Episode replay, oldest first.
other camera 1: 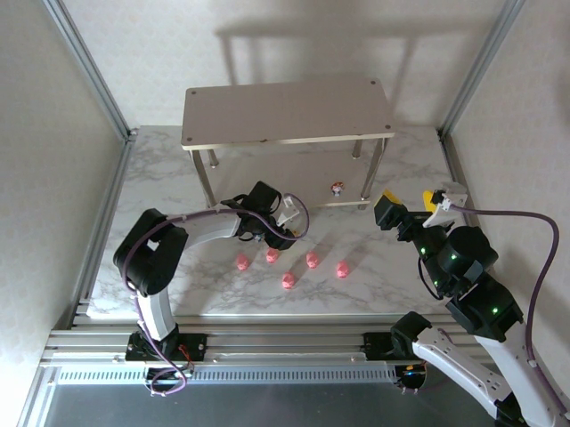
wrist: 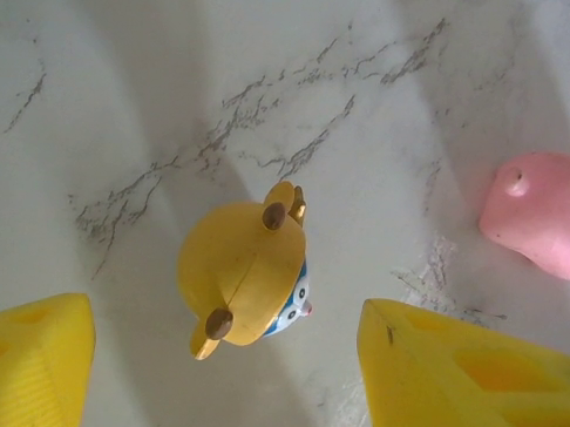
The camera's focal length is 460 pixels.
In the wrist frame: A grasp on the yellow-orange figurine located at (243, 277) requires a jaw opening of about three centimetres.
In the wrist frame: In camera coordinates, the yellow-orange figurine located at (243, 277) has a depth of nine centimetres.
